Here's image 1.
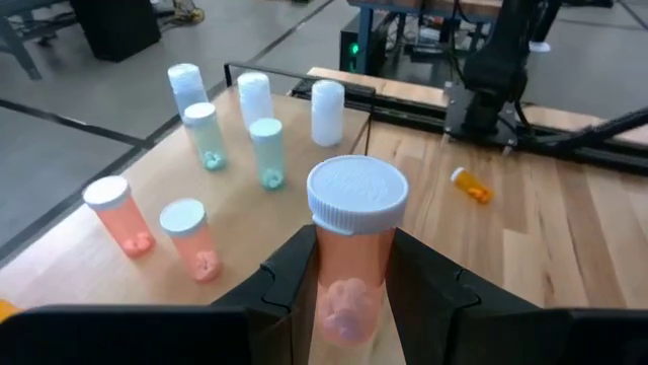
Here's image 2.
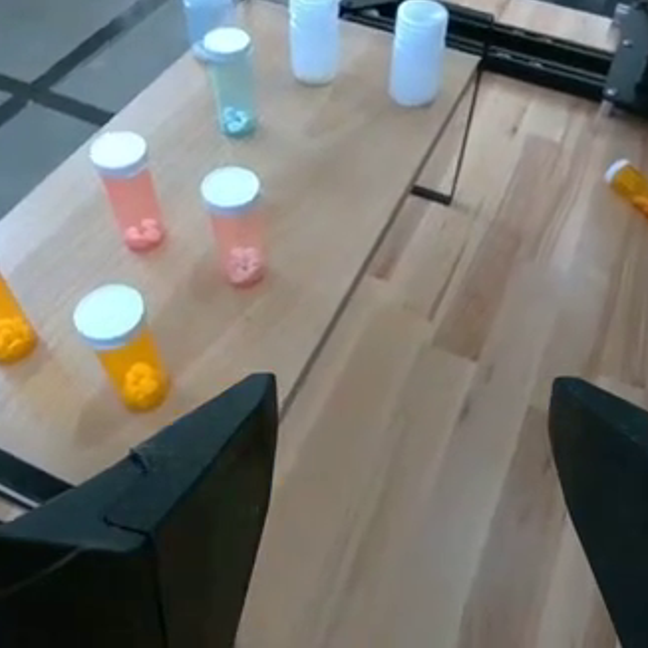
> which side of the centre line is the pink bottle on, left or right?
left
